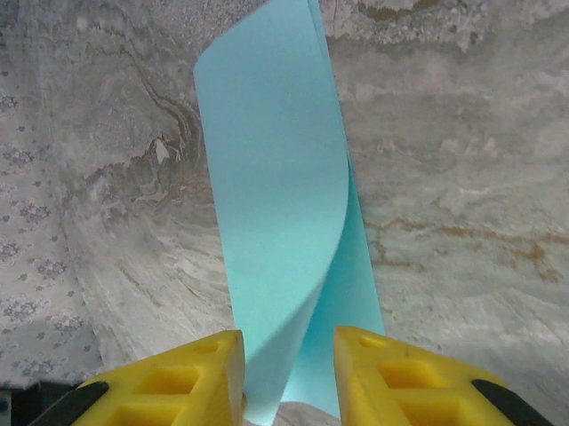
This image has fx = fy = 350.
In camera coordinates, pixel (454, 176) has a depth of 11.0 cm.
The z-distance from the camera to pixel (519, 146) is 9.6 cm.
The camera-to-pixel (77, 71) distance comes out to 37.4 cm.
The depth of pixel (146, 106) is 26.5 cm.
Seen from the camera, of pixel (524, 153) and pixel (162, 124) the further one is pixel (162, 124).
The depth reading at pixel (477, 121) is 10.2 cm.
